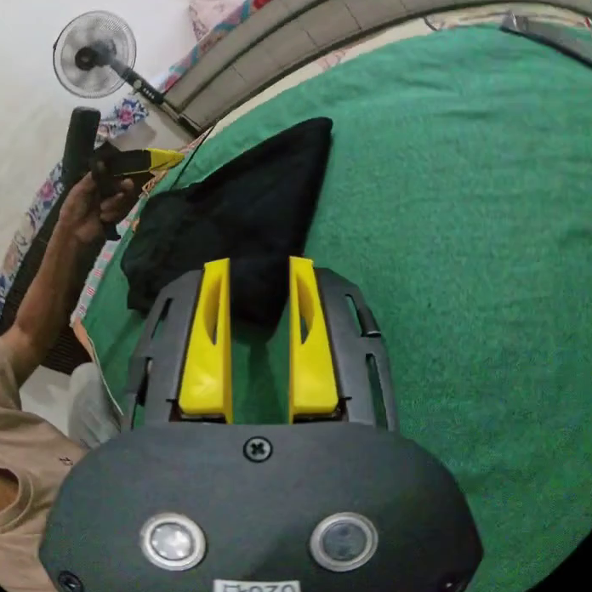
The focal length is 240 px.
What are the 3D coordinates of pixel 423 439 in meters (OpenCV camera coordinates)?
(0.080, 0.089, 0.125)

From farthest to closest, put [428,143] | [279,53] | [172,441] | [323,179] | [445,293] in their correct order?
[279,53] > [323,179] > [428,143] > [445,293] > [172,441]

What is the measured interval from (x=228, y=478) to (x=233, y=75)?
5.424ft

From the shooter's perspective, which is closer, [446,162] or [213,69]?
[446,162]

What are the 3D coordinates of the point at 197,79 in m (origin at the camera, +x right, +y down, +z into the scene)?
(-0.578, -1.343, 1.008)

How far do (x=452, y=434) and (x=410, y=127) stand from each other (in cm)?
30.1

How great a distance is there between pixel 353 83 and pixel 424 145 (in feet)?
0.831

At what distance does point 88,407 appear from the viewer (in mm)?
443

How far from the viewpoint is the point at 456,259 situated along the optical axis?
154 mm

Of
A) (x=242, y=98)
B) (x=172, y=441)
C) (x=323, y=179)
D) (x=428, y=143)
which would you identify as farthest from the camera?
(x=242, y=98)

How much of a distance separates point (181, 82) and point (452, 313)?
183.1cm

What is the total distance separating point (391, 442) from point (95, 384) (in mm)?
738

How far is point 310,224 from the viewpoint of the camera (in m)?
0.256

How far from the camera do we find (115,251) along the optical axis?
3.021 feet

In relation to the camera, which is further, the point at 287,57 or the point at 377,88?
the point at 287,57

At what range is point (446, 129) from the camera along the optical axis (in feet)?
0.631

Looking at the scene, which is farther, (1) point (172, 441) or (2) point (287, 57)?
(2) point (287, 57)

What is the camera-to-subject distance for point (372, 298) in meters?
0.185

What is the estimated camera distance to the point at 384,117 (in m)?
0.254

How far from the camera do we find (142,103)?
3.506ft

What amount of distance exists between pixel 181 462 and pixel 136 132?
1918mm

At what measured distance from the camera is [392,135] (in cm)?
23.4

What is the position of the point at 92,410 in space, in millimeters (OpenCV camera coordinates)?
(-515, 322, 442)
